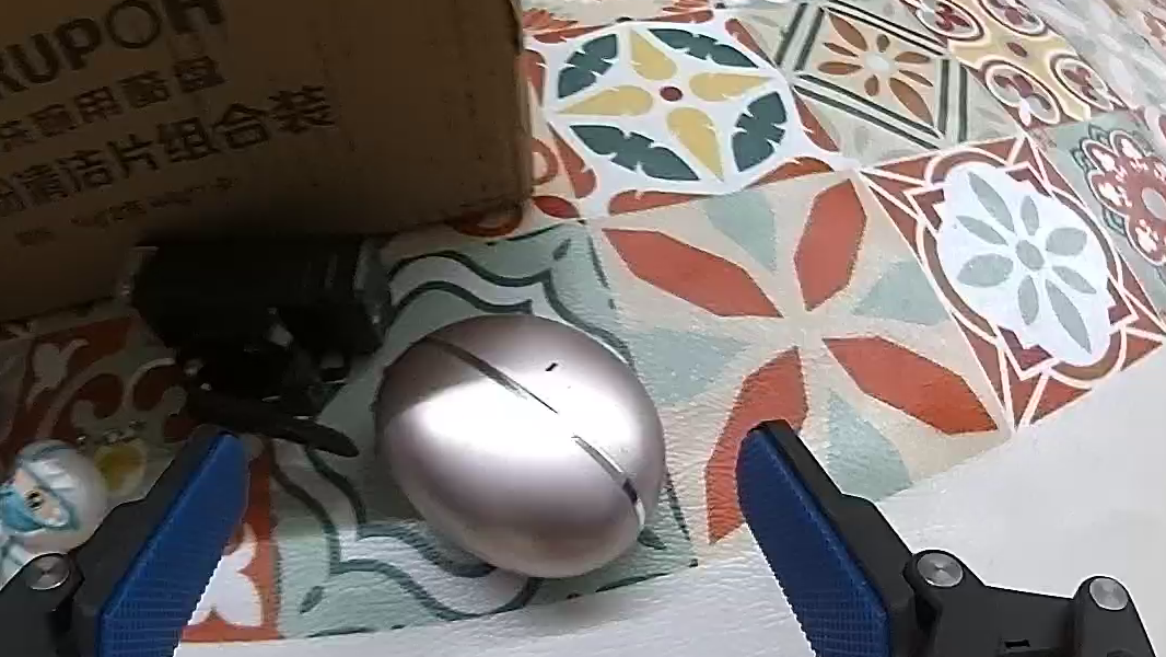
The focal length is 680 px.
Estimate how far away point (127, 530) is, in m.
0.078
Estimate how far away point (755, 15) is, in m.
0.251
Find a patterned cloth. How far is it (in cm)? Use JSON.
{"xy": [889, 185], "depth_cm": 18.5}
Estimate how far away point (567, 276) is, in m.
0.178
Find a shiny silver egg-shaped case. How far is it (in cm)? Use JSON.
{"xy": [524, 441], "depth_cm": 12.0}
